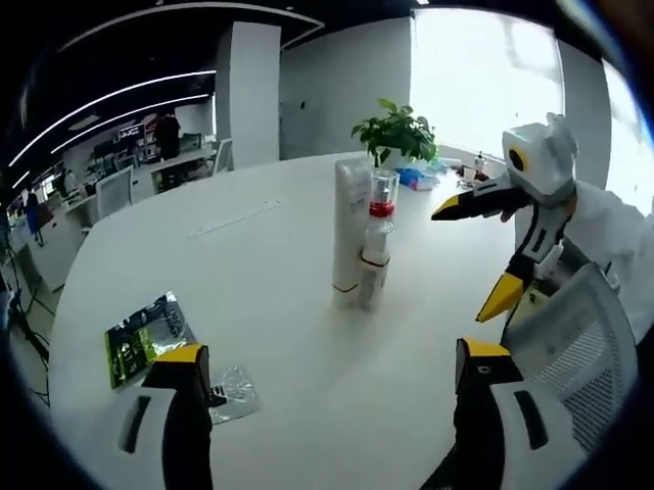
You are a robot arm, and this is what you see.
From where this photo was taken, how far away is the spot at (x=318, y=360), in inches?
8.5
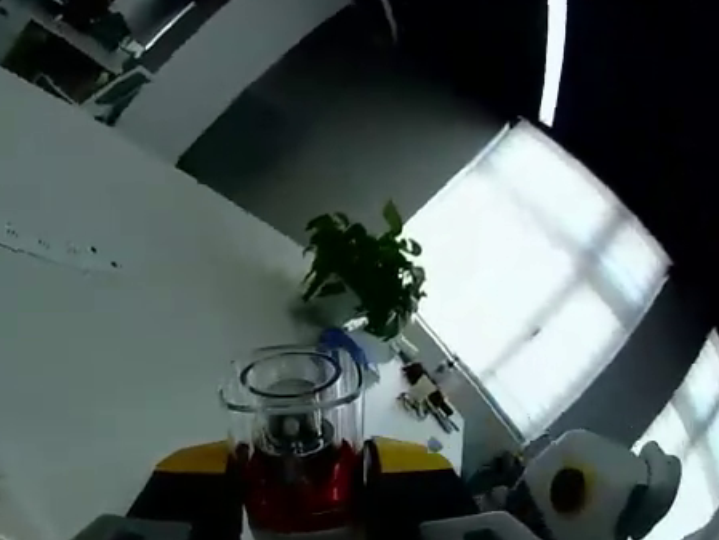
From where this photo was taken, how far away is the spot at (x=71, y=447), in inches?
5.7
